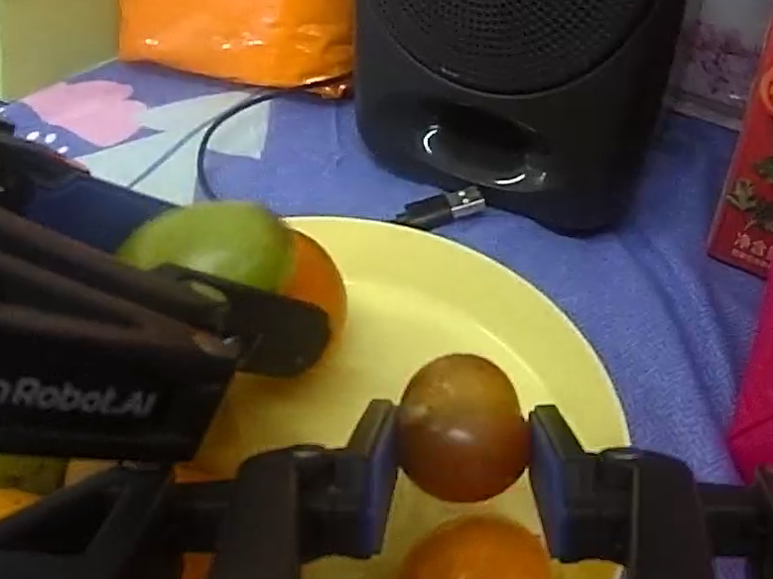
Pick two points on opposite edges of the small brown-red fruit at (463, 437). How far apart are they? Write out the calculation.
True size ≈ 2.7 cm
Edge pixels: (463, 355), (463, 503)
Apparent size = 503 - 355 = 148 px
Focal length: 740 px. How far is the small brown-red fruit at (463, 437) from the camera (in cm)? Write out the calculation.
Distance from the camera = focal length · true size / apparent size = 740 · 2.7 / 148 = 13.5 cm
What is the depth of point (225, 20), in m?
0.37
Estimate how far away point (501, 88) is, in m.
0.29
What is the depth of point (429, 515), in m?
0.19
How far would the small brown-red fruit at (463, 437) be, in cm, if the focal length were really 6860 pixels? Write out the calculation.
Distance from the camera = focal length · true size / apparent size = 6860 · 2.7 / 148 = 125.1 cm
